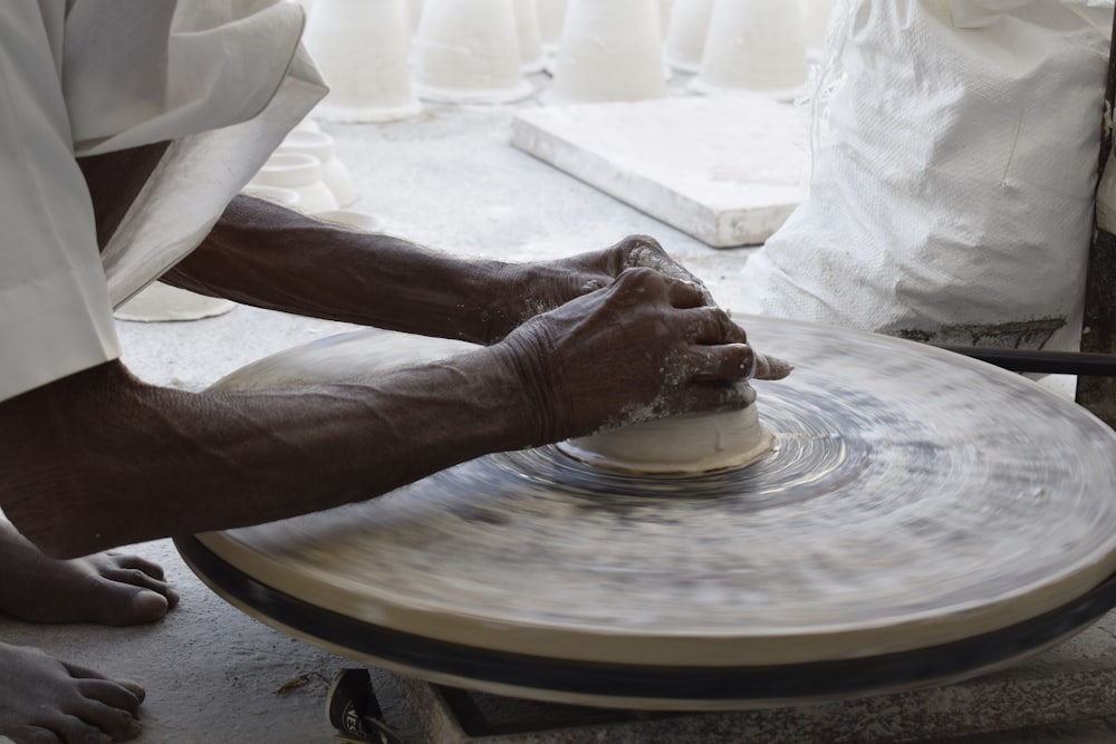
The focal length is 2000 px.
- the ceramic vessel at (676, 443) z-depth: 1.16 m
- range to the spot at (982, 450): 1.18 m
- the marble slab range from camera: 2.47 m
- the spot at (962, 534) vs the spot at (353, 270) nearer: the spot at (962, 534)
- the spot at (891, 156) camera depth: 1.59 m
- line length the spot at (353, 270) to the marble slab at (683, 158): 1.25 m
